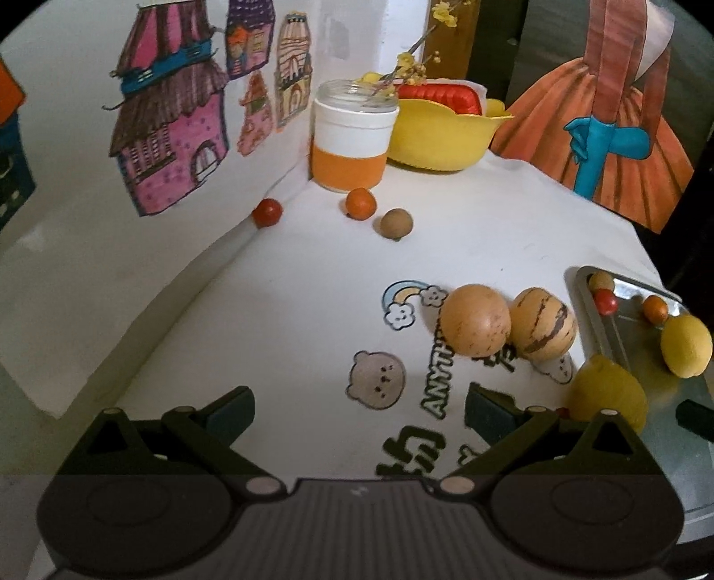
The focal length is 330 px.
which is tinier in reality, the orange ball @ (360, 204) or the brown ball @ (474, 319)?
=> The orange ball
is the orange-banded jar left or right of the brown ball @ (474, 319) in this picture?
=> Left
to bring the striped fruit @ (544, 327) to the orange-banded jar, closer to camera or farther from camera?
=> Farther
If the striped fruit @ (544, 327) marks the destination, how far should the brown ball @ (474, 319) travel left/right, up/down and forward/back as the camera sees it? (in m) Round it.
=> Right by 0.05 meters, down by 0.01 meters, back by 0.01 meters
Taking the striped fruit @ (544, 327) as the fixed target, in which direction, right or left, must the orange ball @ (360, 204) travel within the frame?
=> Right
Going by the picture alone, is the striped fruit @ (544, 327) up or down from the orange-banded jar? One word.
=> Down
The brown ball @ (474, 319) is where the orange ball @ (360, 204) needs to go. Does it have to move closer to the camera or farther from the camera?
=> Closer
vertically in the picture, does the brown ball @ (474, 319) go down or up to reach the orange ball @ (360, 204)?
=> Up
